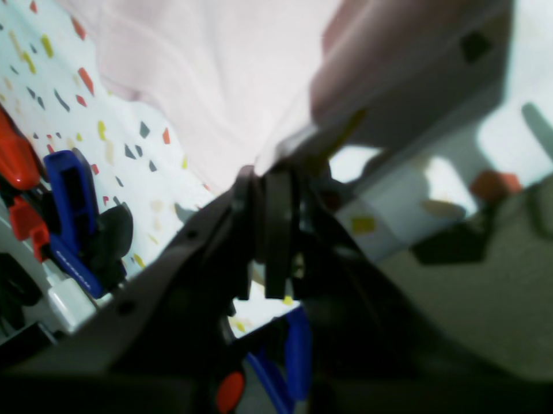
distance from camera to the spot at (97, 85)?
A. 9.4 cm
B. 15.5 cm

B. 15.5 cm

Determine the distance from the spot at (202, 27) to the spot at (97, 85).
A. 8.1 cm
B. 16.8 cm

A. 8.1 cm

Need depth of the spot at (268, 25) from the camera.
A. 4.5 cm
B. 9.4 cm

B. 9.4 cm

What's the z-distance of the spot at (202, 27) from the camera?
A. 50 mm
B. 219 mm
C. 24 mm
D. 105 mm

D. 105 mm

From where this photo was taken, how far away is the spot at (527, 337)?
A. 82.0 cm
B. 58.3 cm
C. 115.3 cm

A. 82.0 cm

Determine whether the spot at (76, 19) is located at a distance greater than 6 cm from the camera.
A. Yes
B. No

A. Yes

